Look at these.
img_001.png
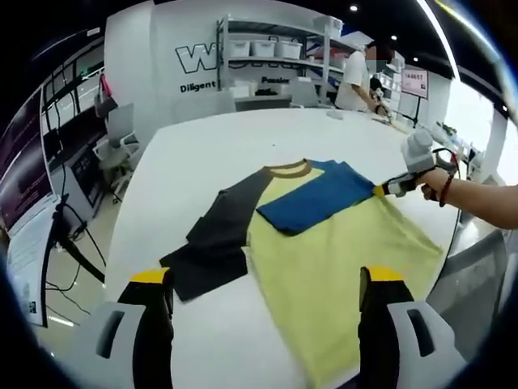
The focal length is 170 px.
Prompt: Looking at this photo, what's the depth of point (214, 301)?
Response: Approximately 18.8 cm.

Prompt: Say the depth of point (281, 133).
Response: Roughly 65.9 cm from the viewpoint.

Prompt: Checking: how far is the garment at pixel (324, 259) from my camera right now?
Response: Its depth is about 23.6 cm.

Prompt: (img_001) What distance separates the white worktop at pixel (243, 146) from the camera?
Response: Roughly 55.3 cm.

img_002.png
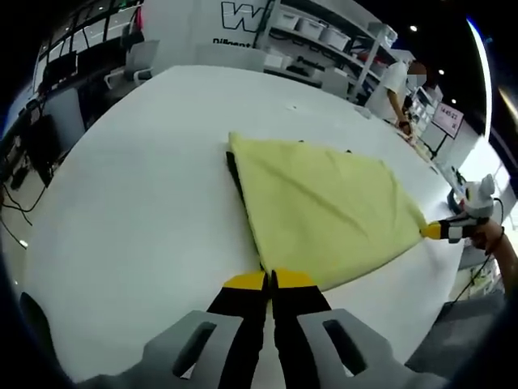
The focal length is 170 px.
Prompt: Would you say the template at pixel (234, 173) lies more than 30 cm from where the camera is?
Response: nope

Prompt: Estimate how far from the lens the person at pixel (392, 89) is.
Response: 89.5 cm.

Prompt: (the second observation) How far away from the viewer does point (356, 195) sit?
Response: Approximately 21.3 cm.

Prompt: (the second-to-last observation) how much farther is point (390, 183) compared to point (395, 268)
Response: by 8.6 cm

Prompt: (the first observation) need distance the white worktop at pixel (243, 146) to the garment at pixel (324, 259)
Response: Roughly 43.9 cm.

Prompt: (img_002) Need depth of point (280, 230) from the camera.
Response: The depth is 15.0 cm.

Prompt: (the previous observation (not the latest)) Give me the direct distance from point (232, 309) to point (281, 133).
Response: Around 62.9 cm.

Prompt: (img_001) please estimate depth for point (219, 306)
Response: 18.4 cm, roughly.

